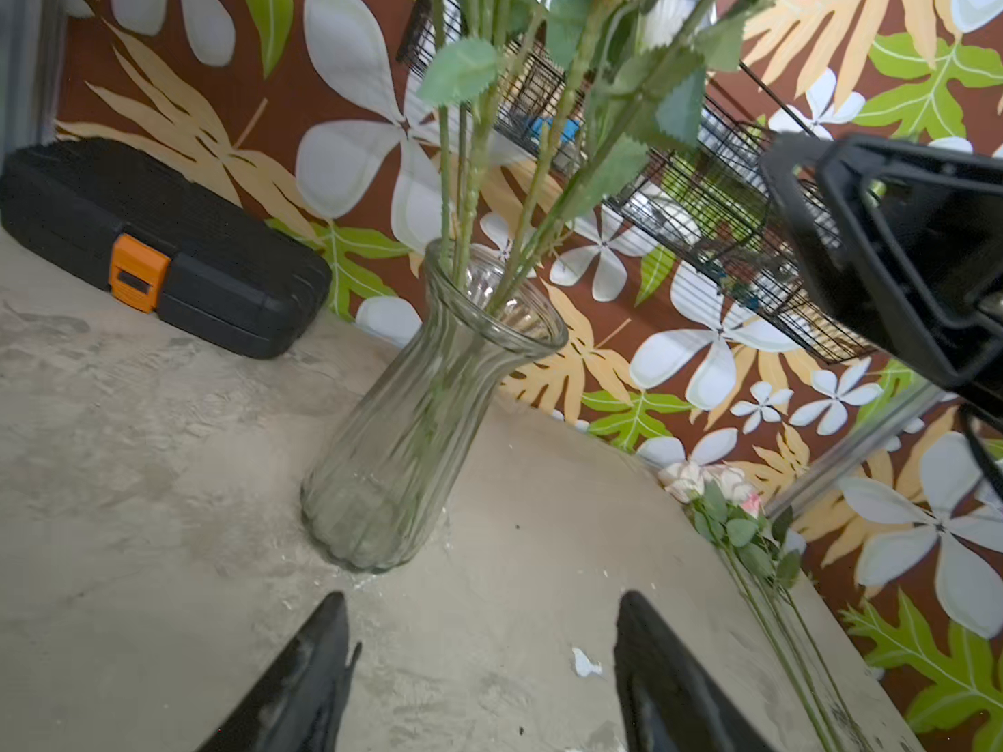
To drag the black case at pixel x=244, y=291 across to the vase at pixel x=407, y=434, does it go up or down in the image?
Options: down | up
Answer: down
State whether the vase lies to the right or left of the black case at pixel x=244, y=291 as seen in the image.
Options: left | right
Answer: right
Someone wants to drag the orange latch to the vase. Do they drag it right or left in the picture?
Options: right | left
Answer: right
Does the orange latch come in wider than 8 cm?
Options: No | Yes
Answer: No
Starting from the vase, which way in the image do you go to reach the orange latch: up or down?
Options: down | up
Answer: up
